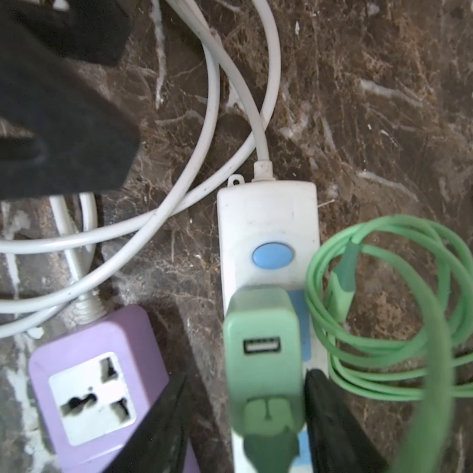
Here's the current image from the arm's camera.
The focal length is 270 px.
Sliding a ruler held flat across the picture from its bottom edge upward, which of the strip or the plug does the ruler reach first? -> The plug
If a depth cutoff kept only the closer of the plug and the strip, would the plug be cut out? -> No
